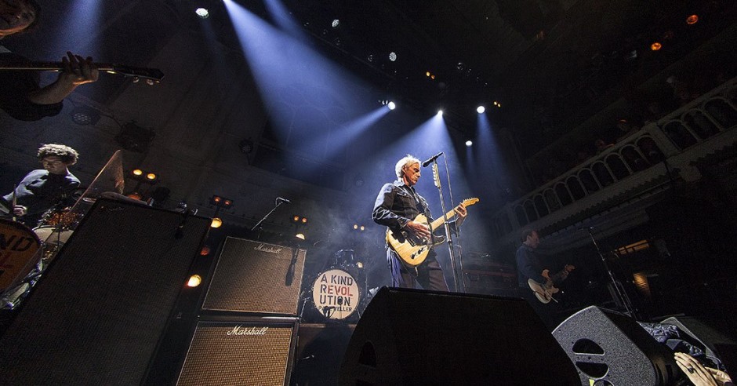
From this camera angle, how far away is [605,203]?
21.4 ft

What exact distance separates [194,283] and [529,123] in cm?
1147

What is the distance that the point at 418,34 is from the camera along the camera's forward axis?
8.15 meters

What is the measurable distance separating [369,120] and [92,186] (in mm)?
8919

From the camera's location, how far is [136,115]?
6.48m

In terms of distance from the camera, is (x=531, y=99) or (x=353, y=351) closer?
(x=353, y=351)

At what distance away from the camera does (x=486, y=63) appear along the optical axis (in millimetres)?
9078

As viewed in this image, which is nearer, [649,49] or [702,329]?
[702,329]

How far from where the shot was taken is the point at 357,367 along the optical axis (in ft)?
3.18

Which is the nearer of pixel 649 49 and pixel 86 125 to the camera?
pixel 86 125

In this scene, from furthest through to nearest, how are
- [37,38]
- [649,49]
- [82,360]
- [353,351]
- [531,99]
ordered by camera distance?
[531,99] > [649,49] > [37,38] > [82,360] > [353,351]

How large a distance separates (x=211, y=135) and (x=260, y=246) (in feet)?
20.1

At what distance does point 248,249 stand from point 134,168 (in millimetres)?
5752

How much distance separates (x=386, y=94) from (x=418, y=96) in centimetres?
106

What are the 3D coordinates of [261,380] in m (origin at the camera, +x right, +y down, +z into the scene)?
(-0.88, 1.53, 2.12)

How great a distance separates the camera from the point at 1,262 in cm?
142

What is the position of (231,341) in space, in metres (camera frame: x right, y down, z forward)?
(-1.14, 1.24, 2.15)

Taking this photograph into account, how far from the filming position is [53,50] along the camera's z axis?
5.69 metres

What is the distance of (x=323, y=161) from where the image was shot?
9180mm

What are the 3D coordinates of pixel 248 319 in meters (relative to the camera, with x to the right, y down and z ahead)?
(-1.07, 1.13, 2.30)

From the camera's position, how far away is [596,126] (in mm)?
8734

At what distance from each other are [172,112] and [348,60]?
5116 mm

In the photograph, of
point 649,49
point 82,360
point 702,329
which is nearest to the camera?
point 82,360
